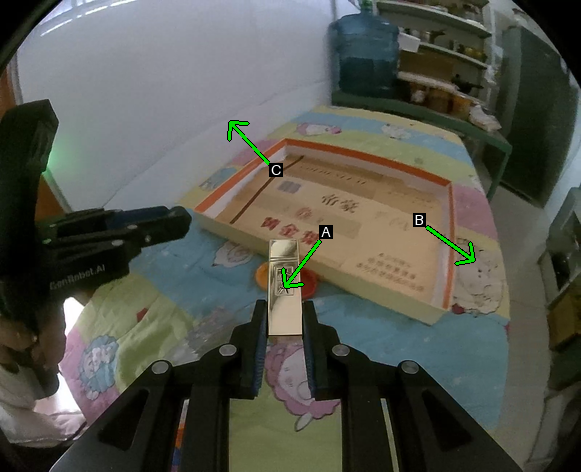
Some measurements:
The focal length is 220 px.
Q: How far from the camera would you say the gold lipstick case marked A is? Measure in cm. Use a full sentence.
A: The gold lipstick case marked A lies at roughly 12.0 centimeters from the camera.
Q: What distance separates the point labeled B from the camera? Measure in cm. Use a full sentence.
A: From where the picture was taken, the point labeled B is about 20.9 centimeters away.
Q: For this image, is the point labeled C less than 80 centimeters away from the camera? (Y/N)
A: Y
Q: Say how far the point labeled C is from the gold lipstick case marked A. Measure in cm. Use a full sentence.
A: The distance separating the point labeled C and the gold lipstick case marked A is roughly 39.6 centimeters.
